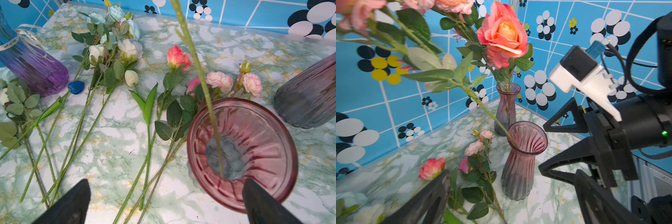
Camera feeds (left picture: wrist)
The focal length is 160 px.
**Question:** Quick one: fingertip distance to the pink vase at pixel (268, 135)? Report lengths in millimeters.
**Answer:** 127 millimeters.

